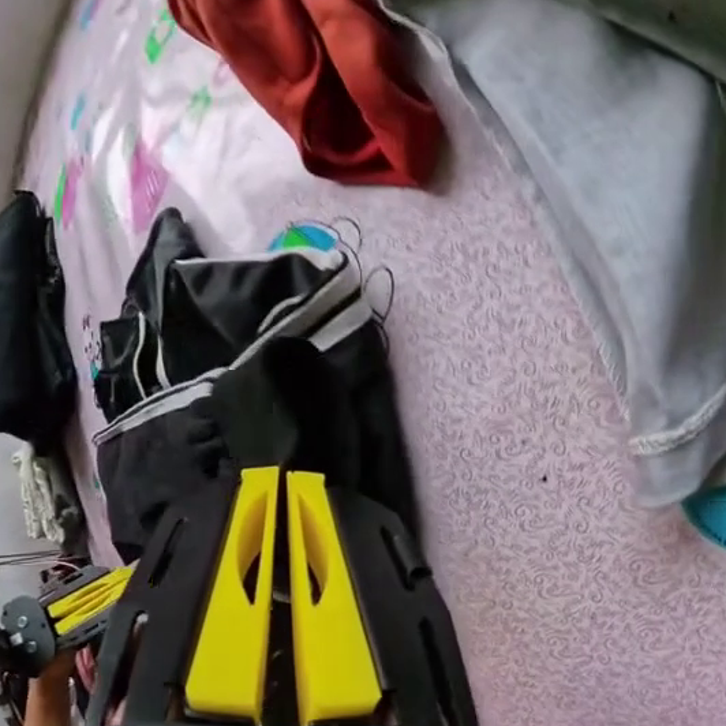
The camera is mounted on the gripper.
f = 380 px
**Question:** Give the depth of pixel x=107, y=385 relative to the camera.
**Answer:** Maybe 38cm.

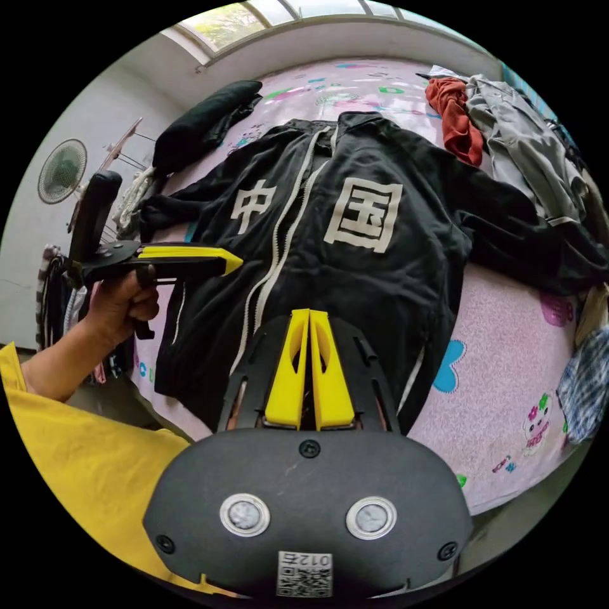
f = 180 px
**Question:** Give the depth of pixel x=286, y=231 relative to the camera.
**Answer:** Maybe 24cm.

